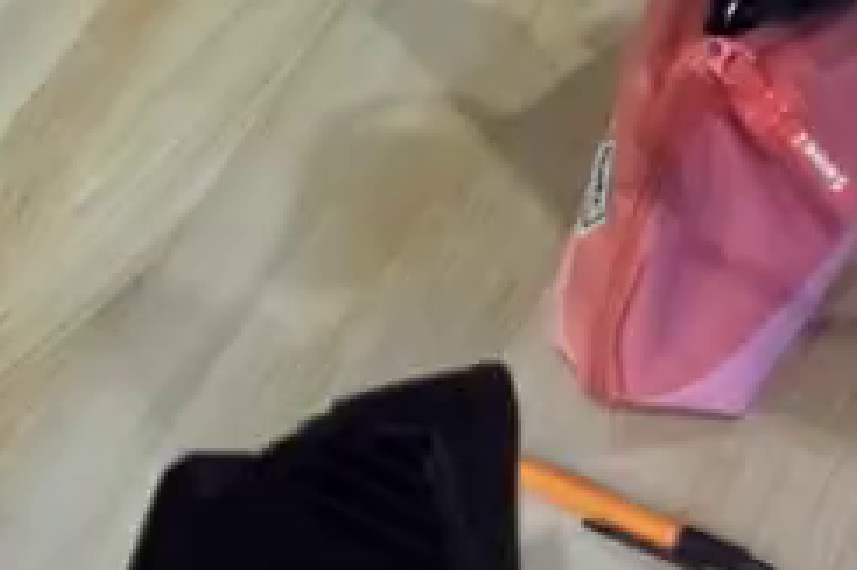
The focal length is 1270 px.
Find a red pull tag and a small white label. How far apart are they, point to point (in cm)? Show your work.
Red pull tag: pixel (767, 99), depth ≈ 38.4 cm
Small white label: pixel (596, 218), depth ≈ 40.6 cm
Difference in the image plane ≈ 6.1 cm
Depth difference = 40.6 − 38.4 = 2.2 cm
Straight-line distance = √(difference in the image plane² + depth difference²) = √(6.1² + 2.2²) = 6.5 cm
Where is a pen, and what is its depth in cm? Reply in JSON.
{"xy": [704, 554], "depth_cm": 41.8}
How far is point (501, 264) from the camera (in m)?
0.471
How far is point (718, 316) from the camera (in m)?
0.402
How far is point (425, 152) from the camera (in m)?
0.492
